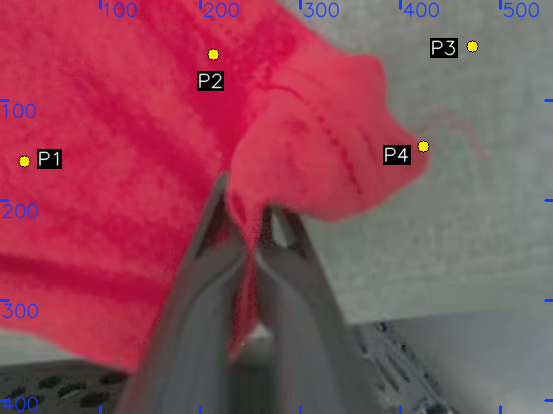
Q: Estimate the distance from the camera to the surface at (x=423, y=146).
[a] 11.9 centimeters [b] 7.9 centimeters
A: a
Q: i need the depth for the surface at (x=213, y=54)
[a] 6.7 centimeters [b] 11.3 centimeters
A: b
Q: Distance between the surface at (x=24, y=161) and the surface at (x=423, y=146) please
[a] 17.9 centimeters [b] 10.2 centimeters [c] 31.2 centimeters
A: b
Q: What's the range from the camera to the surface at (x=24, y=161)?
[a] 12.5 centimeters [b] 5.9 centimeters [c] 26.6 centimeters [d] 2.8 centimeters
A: a
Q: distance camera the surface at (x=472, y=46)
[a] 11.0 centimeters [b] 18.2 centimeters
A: a
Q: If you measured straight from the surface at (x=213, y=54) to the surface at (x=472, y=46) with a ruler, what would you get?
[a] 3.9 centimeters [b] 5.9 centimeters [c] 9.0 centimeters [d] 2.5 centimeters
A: b
